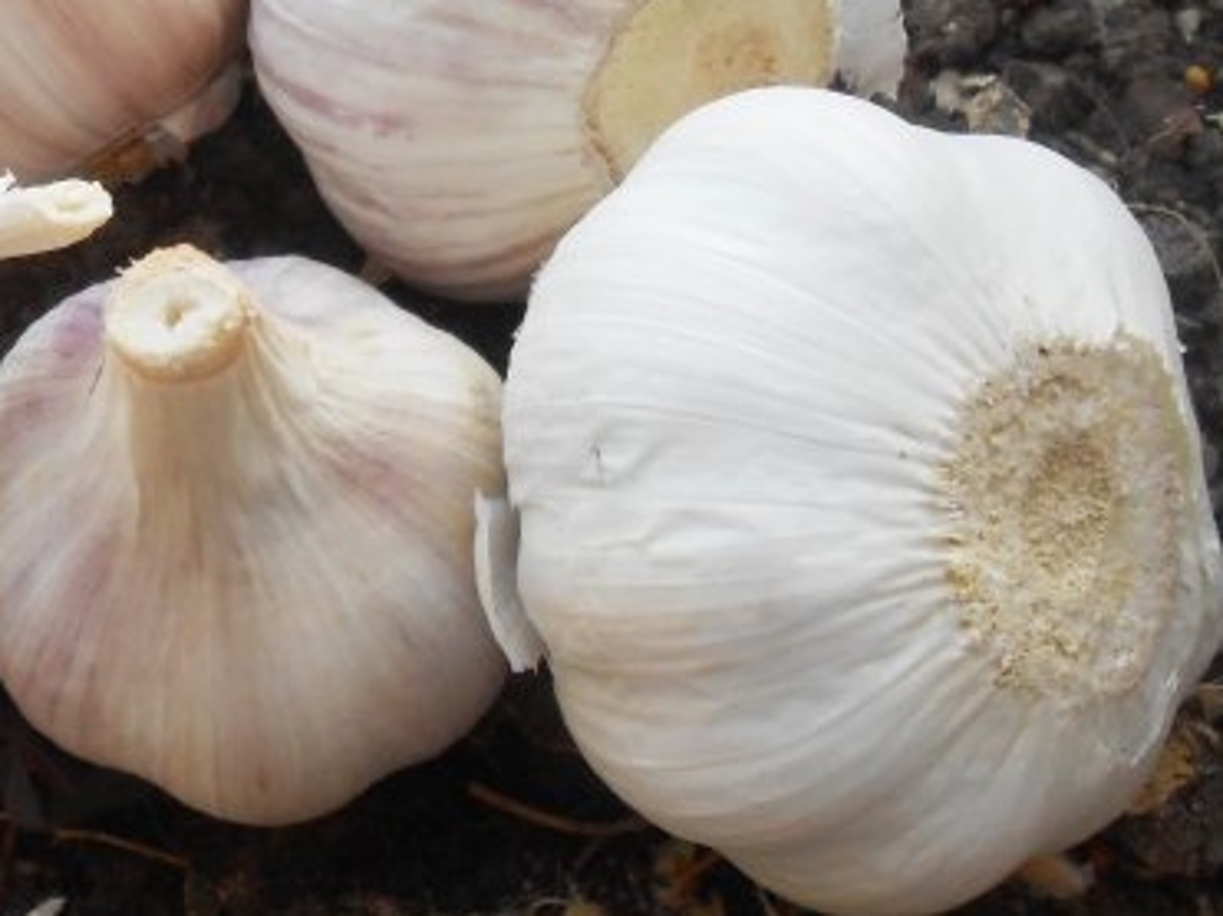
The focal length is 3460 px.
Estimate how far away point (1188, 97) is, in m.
0.32
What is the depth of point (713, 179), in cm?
27.6
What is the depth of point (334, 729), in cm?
28.4
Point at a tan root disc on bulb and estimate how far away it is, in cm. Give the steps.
Position in the image: (1069, 515)
Opposite edges: (1053, 693), (1086, 344)
Span in the image = √((1086 - 1053)² + (693 - 344)²) = 351 px
Actual span ≈ 2.7 cm
Distance = focal length · actual span / span in the image = 3460 · 2.7 / 351 = 26.6 cm
